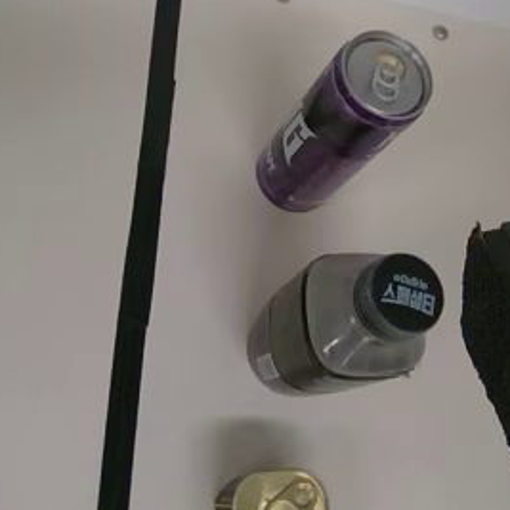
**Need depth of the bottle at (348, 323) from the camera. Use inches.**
14.3 in

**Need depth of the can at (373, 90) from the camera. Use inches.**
15.8 in

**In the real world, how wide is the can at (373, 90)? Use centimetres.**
5.1 cm

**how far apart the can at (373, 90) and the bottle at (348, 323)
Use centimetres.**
12.6 cm

